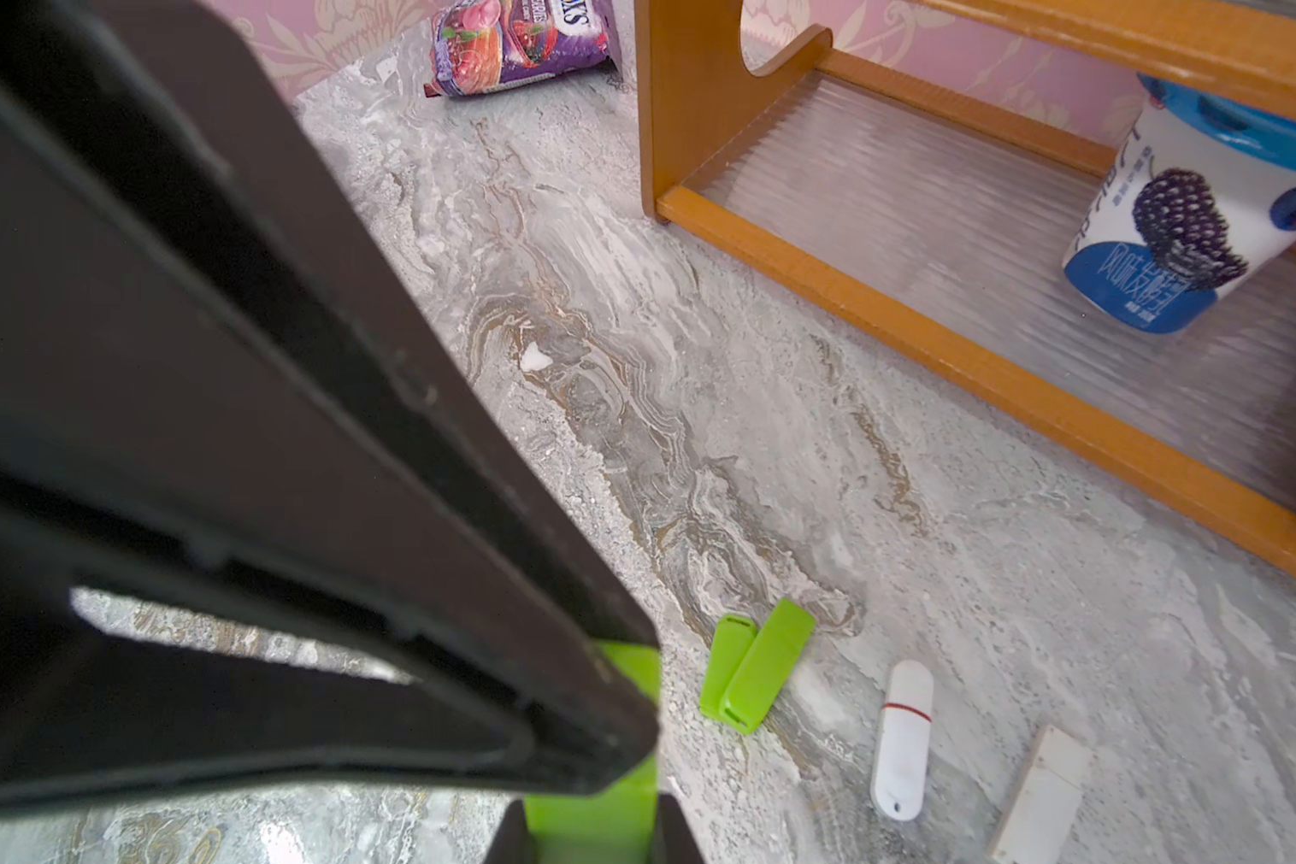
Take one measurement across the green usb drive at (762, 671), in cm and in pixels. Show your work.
Actual size ≈ 5.7 cm
Endpoints: (731, 725), (800, 608)
Size in pixels = √((800 − 731)² + (725 − 608)²) = 136 px
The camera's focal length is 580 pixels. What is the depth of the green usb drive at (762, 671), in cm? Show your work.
Depth = focal length × actual size / size in pixels = 580 × 5.7 / 136 = 24.3 cm
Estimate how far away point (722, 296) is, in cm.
35.2
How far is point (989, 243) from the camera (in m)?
0.333
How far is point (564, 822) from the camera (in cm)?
8.2
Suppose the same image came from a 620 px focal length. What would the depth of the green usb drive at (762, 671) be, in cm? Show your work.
Depth = focal length × actual size / size in pixels = 620 × 5.7 / 136 = 26.0 cm
